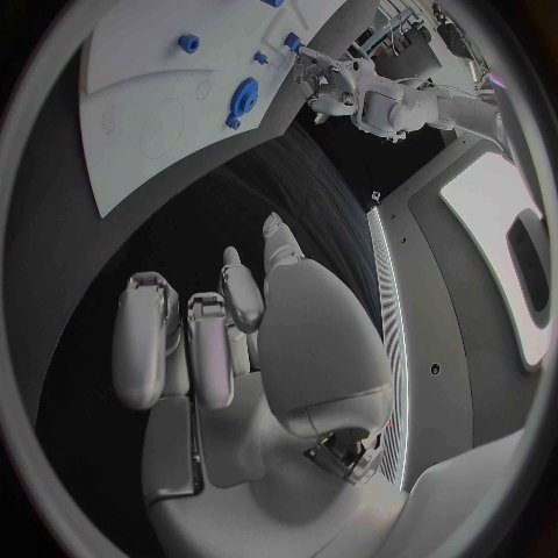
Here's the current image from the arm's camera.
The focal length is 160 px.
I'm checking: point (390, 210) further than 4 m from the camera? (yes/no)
no
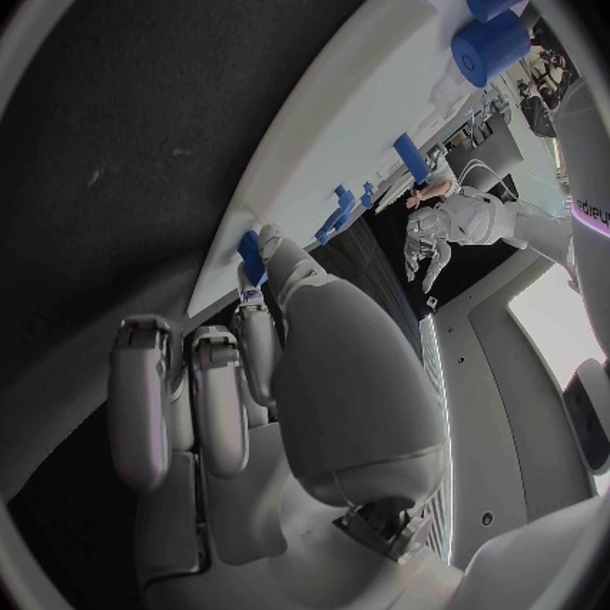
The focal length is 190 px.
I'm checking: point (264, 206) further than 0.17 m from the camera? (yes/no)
no
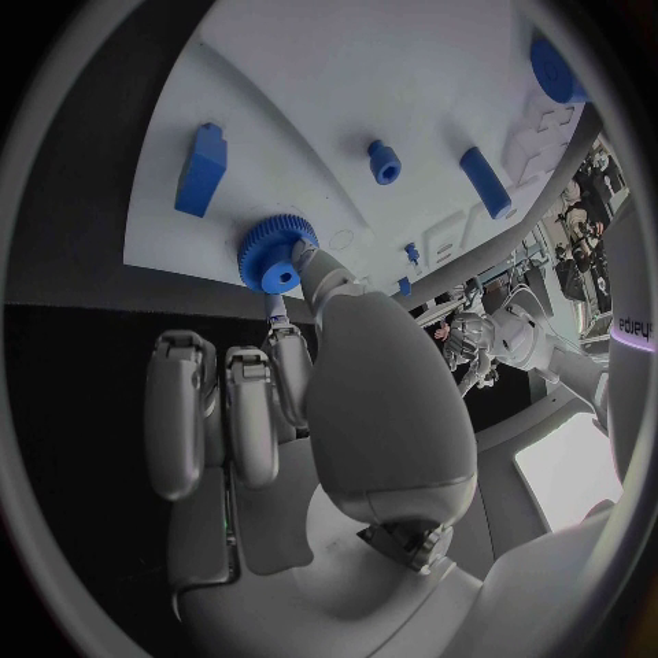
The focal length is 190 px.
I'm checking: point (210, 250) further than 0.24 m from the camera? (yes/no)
no
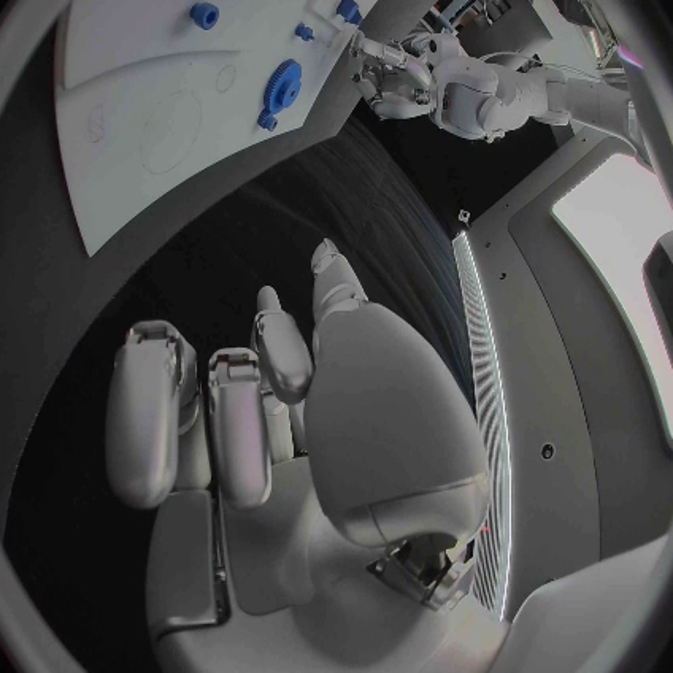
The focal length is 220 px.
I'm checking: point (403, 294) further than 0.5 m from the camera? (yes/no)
yes
